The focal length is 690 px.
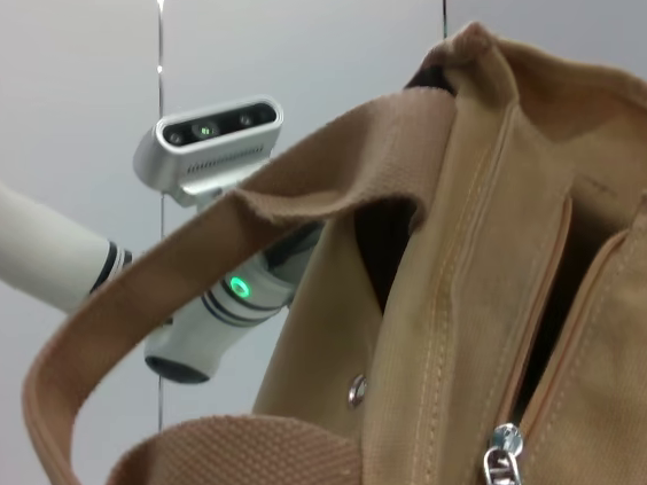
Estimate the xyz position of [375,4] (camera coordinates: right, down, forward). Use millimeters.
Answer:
(69, -317, 936)

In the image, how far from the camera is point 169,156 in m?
0.39

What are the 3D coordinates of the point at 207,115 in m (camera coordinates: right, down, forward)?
(-0.069, -0.075, 0.413)

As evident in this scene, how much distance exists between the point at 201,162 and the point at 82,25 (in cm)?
56.3

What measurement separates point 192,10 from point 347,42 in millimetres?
203

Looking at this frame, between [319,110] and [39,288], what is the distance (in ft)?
1.85

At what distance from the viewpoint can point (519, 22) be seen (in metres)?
0.82

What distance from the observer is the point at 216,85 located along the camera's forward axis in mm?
887

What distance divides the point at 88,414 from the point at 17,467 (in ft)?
0.32

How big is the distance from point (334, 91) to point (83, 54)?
31.9 centimetres

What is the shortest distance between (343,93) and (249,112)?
1.703ft

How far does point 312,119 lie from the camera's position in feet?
3.01

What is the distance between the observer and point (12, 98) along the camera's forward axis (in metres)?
0.84

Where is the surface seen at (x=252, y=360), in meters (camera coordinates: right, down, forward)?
(-0.099, 0.165, 0.967)

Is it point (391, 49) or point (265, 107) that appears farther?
point (391, 49)

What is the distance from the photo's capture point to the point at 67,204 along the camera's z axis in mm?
863

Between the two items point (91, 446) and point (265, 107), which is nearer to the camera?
point (265, 107)

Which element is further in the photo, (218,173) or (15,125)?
(15,125)

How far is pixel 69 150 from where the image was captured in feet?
2.84

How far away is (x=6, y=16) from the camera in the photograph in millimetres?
840

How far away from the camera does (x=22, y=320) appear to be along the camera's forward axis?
82.2 centimetres
